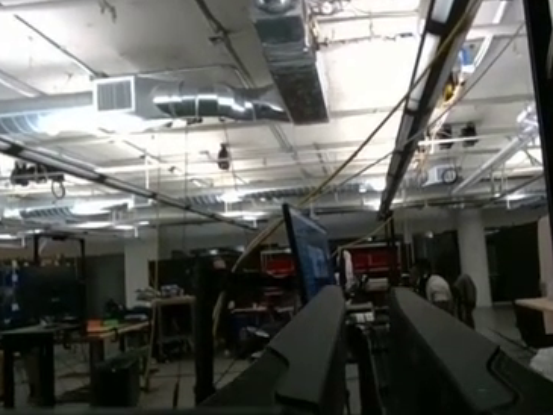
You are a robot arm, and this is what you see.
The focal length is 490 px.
Q1. Let me know the depth of the surface at (144, 74). (Unit: m)
A1. 3.95

Q2. Report the depth value at the surface at (202, 312). (Unit: m)
A2. 1.32

Q3. Camera-to-surface at (190, 81) range, in m?
A3. 4.00

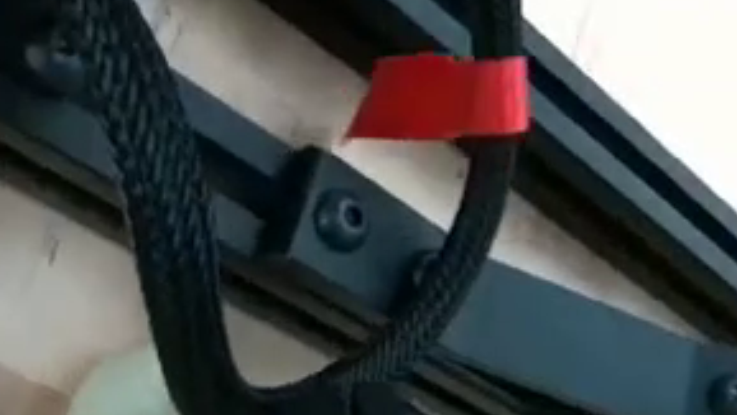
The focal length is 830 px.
Q4. Let me know the depth of the surface at (72, 128). (Unit: m)
A4. 0.11

Q5. Report the depth value at the surface at (427, 268). (Unit: m)
A5. 0.13

Q6. Camera-to-surface at (544, 383) range, in m?
A6. 0.14

